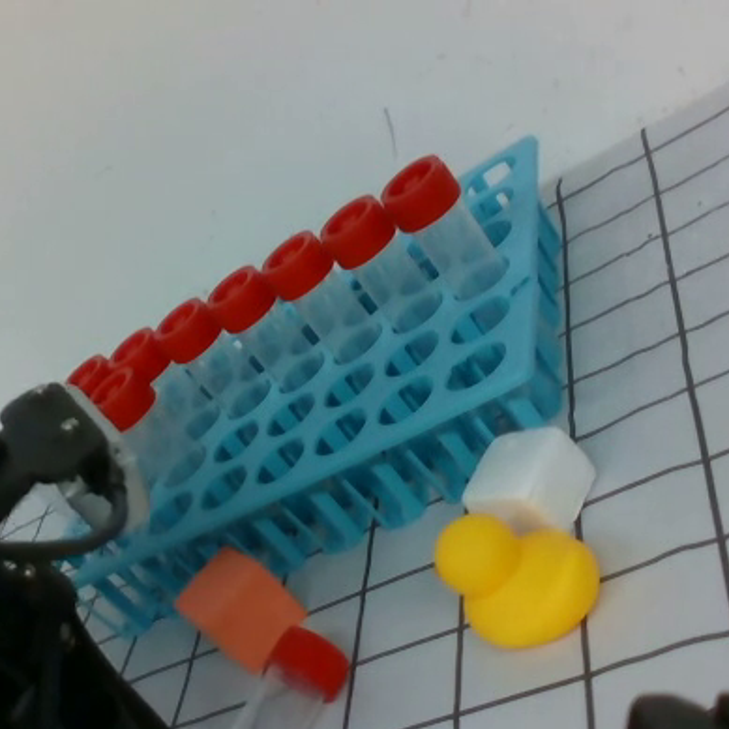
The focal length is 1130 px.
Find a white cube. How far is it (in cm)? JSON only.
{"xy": [527, 480], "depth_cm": 39.0}
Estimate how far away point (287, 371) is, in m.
0.51
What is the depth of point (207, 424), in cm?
53.1
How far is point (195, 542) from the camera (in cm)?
49.1
